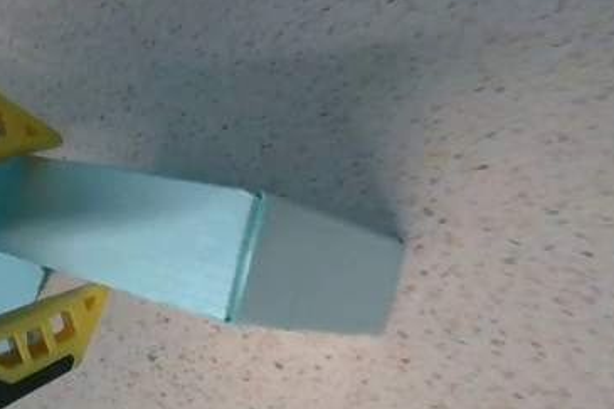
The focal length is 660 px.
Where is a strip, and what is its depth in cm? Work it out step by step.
Location: (172, 256)
Opposite edges: (169, 305), (199, 182)
Size in the image = √((199 − 169)² + (305 − 182)²) = 127 px
True size ≈ 3.9 cm
Depth = focal length × true size / size in the image = 660 × 3.9 / 127 = 20.3 cm
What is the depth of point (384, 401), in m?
0.275
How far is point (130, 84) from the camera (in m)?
0.382
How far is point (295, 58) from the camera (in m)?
0.318
